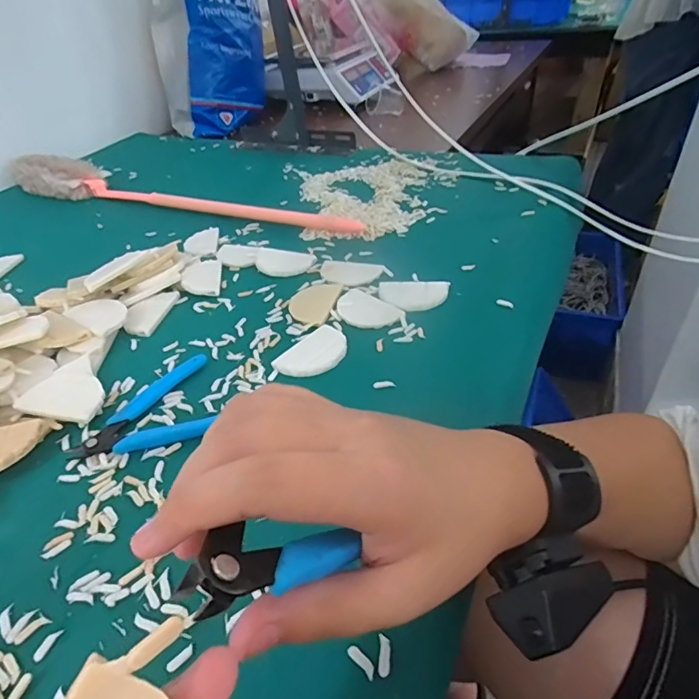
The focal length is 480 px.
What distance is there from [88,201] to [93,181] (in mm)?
38

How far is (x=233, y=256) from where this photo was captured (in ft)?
1.853

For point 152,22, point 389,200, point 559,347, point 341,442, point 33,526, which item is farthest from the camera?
point 559,347

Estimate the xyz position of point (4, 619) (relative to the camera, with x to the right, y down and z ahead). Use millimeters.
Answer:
(-188, 147, 260)

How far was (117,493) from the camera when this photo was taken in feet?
1.043

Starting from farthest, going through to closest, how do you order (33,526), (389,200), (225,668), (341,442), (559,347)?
1. (559,347)
2. (389,200)
3. (33,526)
4. (341,442)
5. (225,668)

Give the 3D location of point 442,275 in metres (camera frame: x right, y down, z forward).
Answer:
(0.098, -0.077, 0.500)

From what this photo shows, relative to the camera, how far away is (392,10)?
1.359m

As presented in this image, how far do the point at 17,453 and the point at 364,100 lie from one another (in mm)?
1006

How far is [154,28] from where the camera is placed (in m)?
0.978

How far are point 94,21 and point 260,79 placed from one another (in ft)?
1.087

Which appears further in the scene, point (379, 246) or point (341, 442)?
point (379, 246)

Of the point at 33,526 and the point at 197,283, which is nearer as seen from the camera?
the point at 33,526

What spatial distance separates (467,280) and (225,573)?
1.335 feet

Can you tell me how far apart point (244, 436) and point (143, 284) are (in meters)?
0.406

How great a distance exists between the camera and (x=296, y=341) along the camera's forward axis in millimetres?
435

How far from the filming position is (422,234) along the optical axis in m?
0.573

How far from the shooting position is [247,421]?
0.569 feet

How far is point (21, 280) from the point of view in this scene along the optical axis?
0.574 meters

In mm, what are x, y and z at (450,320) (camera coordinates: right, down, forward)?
(92, -27, 433)

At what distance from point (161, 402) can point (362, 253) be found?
11.15 inches

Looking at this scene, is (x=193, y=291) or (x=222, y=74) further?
(x=222, y=74)

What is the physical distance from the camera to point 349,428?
173 mm
